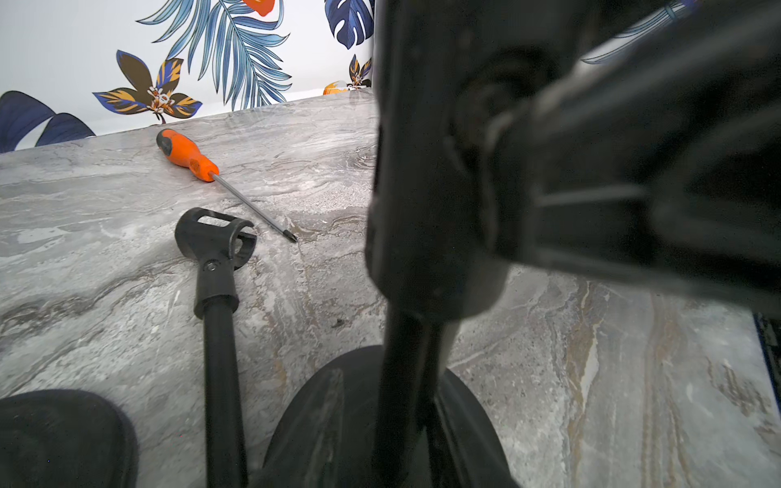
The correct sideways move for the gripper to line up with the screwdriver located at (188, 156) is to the left.
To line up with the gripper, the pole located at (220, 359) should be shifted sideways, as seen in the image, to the right.
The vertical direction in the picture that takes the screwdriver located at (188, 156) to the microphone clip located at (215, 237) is down.
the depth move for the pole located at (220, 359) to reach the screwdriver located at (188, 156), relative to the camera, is farther
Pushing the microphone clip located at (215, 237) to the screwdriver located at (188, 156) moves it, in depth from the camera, farther
